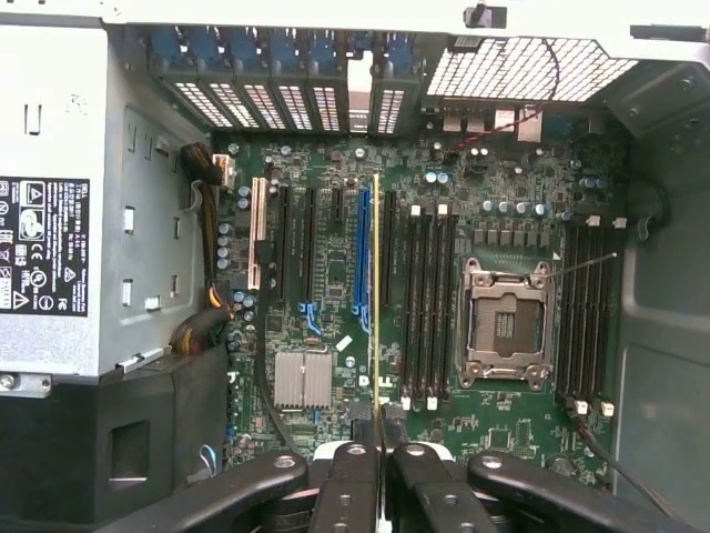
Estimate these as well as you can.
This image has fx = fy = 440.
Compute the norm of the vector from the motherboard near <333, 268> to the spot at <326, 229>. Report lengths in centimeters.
Around 3.1cm.
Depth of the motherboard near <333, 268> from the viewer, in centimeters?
Around 34.8cm.
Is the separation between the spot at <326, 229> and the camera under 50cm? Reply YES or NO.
YES.
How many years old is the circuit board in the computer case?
I can't tell the board's age from the photo.
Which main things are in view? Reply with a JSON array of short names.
["computer case", "motherboard", "CPU socket", "heatsink", "memory slots", "expansion slots", "power supply", "cables", "gripper"]
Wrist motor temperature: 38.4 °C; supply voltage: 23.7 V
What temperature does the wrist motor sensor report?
The wrist motor sensor reports 38.4 °C.
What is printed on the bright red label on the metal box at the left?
The label on that metal box is black with white print, not bright red.
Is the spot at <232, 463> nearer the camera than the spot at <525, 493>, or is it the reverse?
The spot at <525, 493>.
